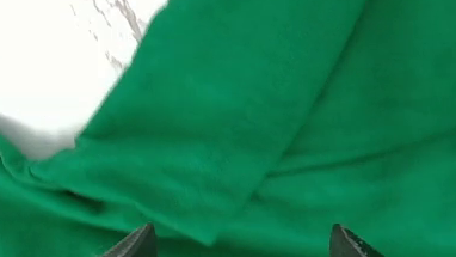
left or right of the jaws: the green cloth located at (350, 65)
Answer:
Right.
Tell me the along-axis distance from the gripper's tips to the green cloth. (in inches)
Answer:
2.2 inches.
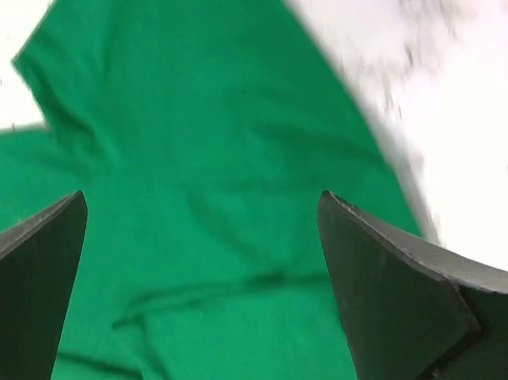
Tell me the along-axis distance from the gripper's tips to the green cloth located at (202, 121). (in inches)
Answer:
3.4 inches.
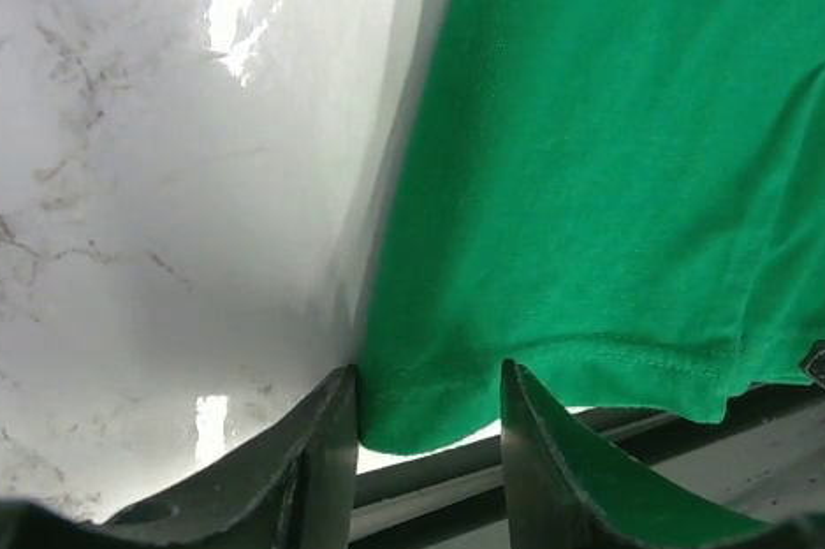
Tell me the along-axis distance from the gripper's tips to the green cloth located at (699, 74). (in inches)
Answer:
2.3 inches.
